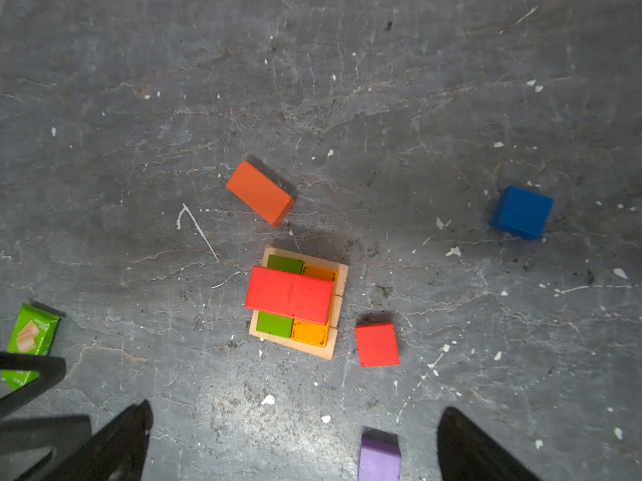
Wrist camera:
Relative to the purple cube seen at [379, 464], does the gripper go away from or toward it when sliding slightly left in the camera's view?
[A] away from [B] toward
A
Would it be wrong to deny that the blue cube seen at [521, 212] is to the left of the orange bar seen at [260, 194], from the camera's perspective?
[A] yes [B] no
B
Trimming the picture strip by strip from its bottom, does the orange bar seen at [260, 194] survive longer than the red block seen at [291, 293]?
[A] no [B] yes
B
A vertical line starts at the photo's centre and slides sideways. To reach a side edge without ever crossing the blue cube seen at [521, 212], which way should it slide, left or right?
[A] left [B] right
A
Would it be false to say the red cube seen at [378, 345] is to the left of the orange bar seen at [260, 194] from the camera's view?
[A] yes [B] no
A
